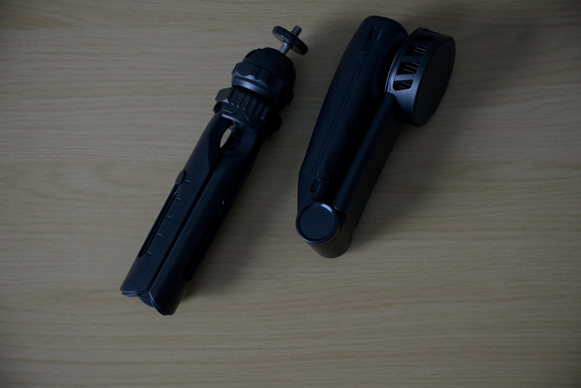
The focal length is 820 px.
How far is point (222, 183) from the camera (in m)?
0.536
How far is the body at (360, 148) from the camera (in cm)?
56.3
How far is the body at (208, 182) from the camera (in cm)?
55.9
